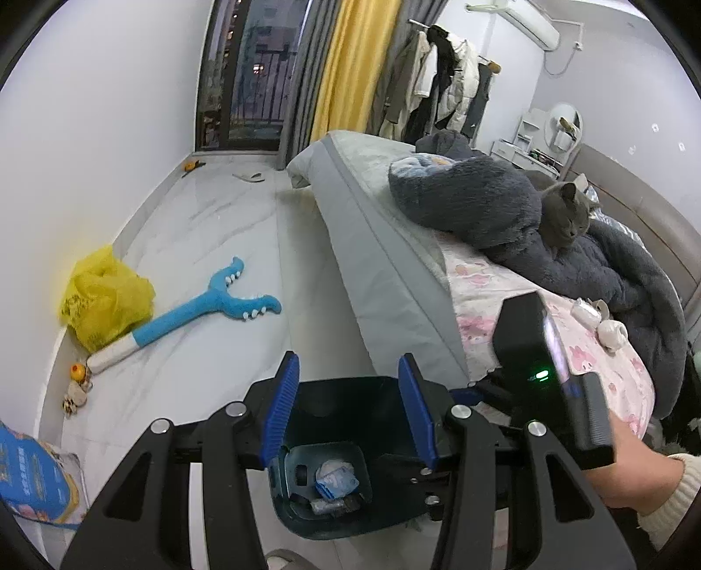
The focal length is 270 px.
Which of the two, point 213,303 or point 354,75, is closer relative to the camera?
point 213,303

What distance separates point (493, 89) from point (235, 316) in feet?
8.86

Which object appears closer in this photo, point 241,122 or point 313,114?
point 313,114

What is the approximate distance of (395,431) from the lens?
415mm

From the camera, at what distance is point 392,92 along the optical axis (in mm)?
1452

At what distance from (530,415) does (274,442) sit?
0.12 meters

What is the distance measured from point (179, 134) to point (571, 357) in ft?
6.79

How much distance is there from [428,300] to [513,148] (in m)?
2.46

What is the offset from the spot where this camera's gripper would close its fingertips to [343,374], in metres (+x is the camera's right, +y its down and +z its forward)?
(-0.013, 0.186, 0.559)

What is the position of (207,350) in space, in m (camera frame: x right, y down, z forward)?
(-0.381, 0.160, 0.647)

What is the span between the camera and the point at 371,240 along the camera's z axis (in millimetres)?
543

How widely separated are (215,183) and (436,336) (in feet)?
5.31

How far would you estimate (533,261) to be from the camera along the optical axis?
37.1 centimetres

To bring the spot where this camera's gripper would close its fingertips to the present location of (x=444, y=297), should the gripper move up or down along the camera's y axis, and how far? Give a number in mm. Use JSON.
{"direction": "up", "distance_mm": 26}

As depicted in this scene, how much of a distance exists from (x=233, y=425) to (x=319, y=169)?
1.06 m

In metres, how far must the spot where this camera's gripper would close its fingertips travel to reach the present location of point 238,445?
0.07

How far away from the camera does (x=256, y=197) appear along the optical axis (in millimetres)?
1359

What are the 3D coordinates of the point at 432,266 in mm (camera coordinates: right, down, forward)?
(122, -35, 378)

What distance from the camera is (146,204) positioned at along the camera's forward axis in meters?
1.00

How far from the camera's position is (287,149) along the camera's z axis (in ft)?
5.48

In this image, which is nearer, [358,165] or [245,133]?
[358,165]

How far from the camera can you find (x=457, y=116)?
1.67m

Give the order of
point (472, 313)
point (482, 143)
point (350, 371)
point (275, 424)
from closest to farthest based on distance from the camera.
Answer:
point (275, 424) < point (472, 313) < point (350, 371) < point (482, 143)

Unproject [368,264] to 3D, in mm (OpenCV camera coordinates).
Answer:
(40, -53, 538)

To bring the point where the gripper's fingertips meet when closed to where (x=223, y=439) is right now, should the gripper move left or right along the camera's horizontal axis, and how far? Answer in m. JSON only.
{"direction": "left", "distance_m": 0.034}

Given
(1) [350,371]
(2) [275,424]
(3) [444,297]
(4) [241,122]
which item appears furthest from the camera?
(4) [241,122]

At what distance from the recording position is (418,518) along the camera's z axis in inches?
9.27
